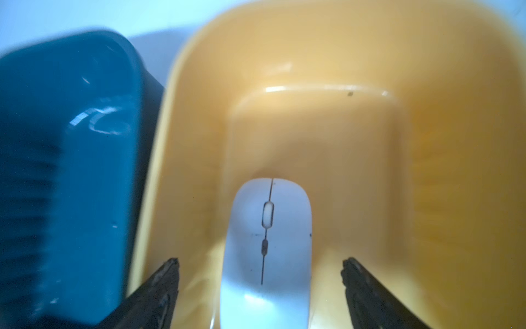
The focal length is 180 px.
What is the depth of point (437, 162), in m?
0.117
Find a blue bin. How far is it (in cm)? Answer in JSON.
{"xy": [81, 95], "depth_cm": 17.0}
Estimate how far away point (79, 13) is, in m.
0.228
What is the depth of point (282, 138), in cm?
14.8
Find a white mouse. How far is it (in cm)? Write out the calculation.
Position in the image: (265, 280)
Endpoints: (224, 252), (311, 256)
Apparent span = √((311 − 224)² + (256 − 252)²) = 87 px
Physical span ≈ 5.5 cm
Distance from the camera = focal length × physical span ÷ apparent span = 180 × 5.5 ÷ 87 = 11.4 cm
